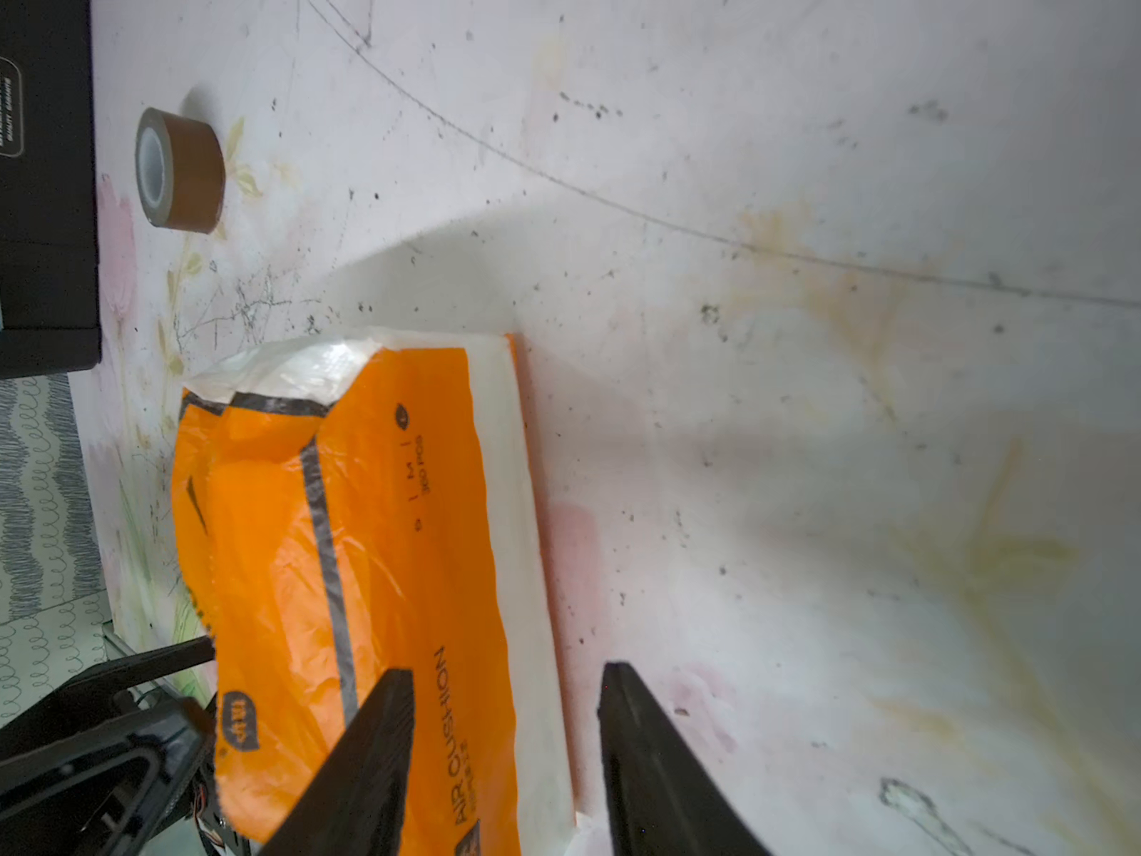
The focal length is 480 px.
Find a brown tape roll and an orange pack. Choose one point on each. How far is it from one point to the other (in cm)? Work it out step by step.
Brown tape roll: at (177, 144), depth ≈ 24.6 cm
Orange pack: at (354, 486), depth ≈ 10.7 cm
Gap across the image ≈ 19.8 cm
Depth gap = 24.6 - 10.7 = 13.9 cm
Total distance = sqrt(gap across the image^2 + depth gap^2) = sqrt(19.8^2 + 13.9^2) = 24.2 cm
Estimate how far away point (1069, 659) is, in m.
0.089
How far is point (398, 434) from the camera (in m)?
0.112
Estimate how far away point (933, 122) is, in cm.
9.1
